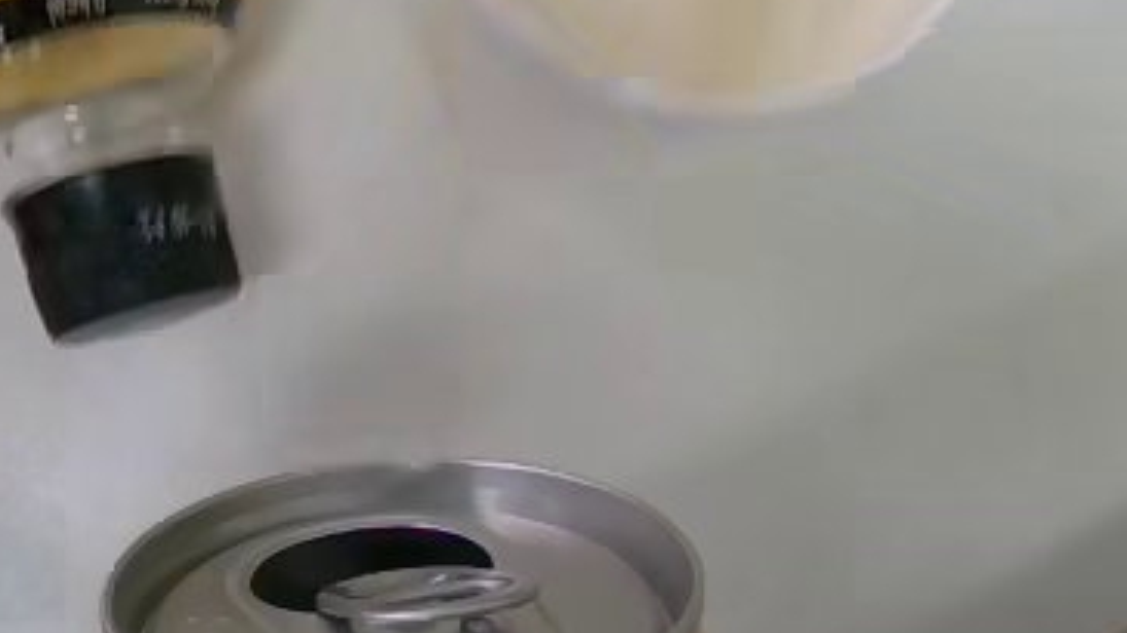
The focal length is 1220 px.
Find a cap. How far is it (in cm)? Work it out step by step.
Location: (134, 245)
Opposite edges: (29, 272), (222, 219)
Span in the image = √((222 − 29)² + (272 − 219)²) = 200 px
True span ≈ 3.0 cm
Depth = focal length × true span / span in the image = 1220 × 3.0 / 200 = 18.3 cm
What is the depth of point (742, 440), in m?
0.226
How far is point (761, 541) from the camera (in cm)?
22.3
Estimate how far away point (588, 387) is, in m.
0.224
